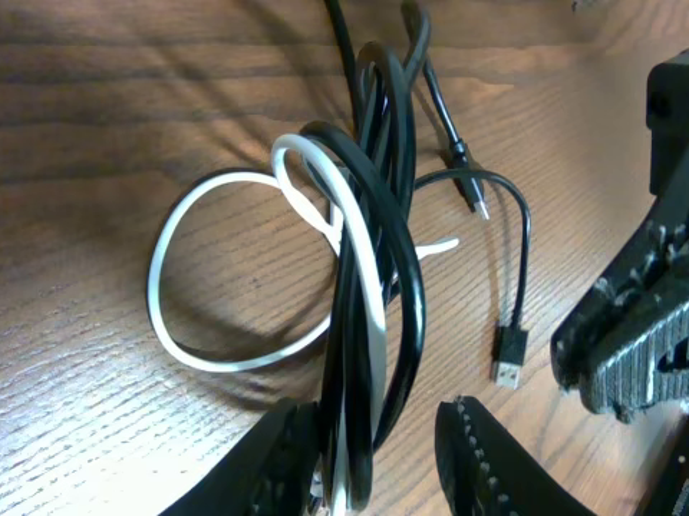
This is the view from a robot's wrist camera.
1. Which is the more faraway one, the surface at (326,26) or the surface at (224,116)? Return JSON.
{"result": "surface at (326,26)"}
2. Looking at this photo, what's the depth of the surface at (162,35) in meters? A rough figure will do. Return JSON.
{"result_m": 0.15}
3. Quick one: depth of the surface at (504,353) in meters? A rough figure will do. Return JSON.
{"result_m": 0.26}
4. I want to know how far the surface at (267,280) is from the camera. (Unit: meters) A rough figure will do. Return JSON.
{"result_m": 0.17}
